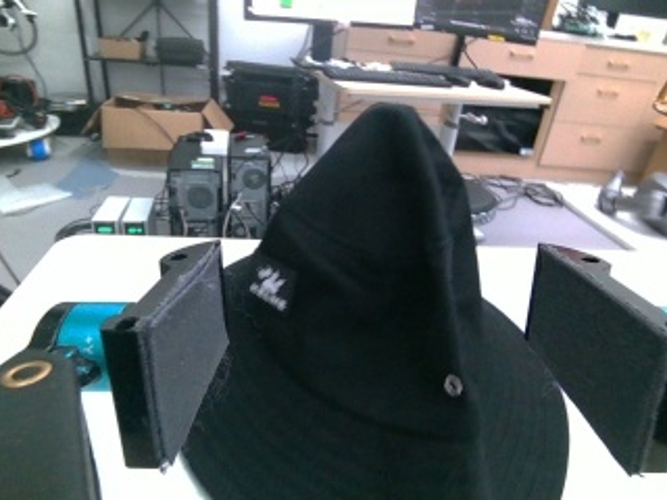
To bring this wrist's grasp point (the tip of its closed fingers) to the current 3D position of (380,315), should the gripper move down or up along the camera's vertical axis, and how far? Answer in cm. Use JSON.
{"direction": "down", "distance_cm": 2.5}

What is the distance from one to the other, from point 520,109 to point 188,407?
2.99 metres

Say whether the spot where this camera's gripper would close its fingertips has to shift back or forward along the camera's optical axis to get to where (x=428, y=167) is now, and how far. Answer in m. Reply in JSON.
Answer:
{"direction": "forward", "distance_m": 0.101}

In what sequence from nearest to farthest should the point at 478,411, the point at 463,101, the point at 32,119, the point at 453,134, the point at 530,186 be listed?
the point at 478,411 → the point at 463,101 → the point at 453,134 → the point at 32,119 → the point at 530,186

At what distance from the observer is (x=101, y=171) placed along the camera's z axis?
226.1 cm

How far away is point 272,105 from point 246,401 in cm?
262.1

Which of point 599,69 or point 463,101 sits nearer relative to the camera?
point 463,101

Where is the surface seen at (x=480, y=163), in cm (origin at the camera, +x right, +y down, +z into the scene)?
(91.7, -54.0, 282.3)

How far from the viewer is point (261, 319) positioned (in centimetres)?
26.4

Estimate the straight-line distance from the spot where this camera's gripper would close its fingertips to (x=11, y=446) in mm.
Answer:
80

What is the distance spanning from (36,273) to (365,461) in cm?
32.4

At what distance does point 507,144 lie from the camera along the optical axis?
110.78 inches

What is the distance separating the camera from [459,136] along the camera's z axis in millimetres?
2764

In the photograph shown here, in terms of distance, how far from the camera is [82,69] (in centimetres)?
267.9

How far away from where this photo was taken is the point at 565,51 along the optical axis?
8.071ft

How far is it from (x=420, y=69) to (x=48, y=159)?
1.92 m

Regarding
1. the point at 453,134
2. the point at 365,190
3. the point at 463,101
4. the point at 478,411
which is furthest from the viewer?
the point at 453,134

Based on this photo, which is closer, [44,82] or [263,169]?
[263,169]

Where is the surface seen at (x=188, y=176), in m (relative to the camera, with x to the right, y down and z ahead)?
(-0.457, -0.234, 1.428)

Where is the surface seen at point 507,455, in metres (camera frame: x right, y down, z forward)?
(0.088, 0.104, 0.227)

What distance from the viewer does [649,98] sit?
269.0cm

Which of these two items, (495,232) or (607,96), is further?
(607,96)

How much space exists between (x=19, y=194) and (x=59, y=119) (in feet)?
2.45

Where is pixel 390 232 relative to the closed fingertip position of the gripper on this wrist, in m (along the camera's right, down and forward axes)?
(0.018, -0.016, 0.106)

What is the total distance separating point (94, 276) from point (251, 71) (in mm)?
2465

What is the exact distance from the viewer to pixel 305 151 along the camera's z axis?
2758 millimetres

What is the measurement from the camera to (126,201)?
1.58 meters
